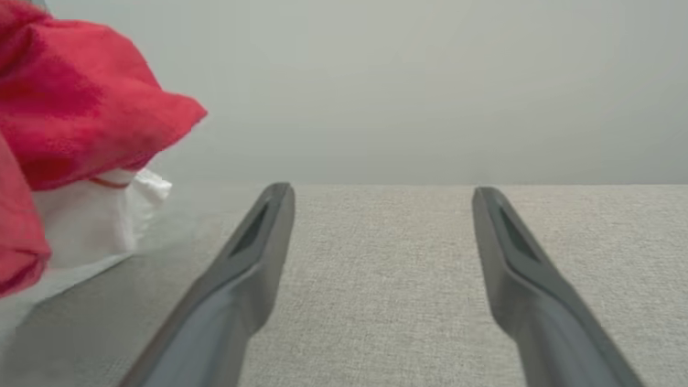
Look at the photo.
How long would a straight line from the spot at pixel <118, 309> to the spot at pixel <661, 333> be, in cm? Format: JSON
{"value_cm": 35.1}

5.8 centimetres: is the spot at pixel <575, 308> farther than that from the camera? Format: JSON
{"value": true}

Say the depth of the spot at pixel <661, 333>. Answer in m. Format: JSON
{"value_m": 0.248}

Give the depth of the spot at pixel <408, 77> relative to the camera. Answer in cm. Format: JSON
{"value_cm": 60.2}

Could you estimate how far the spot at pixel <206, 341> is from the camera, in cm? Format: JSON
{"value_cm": 7.1}

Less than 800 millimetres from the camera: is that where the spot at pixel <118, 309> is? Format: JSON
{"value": true}

